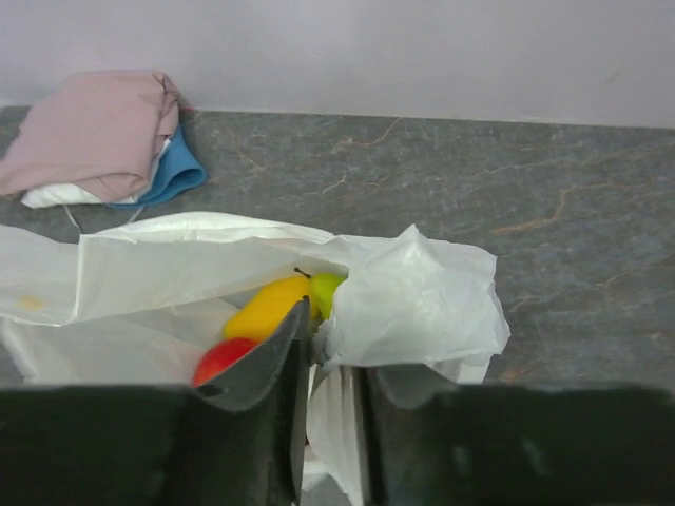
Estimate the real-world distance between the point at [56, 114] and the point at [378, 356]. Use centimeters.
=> approx. 67.8cm
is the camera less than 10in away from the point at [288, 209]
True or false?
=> false
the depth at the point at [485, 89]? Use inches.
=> approx. 20.1in
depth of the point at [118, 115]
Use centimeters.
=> approx. 56.7cm
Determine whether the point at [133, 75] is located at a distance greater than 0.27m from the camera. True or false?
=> true
